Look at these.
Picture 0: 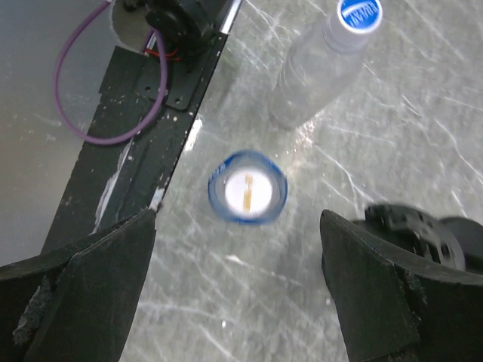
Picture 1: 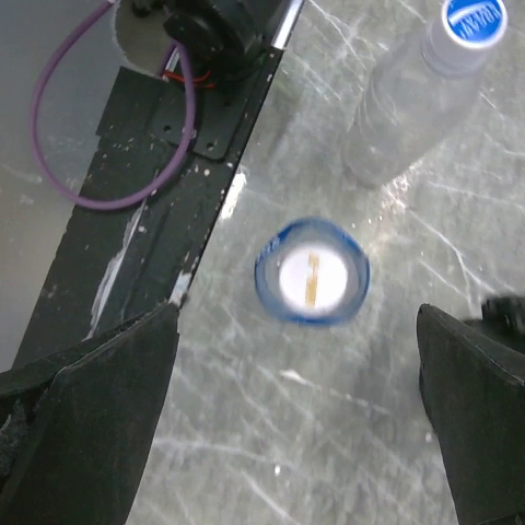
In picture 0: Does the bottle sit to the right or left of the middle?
right
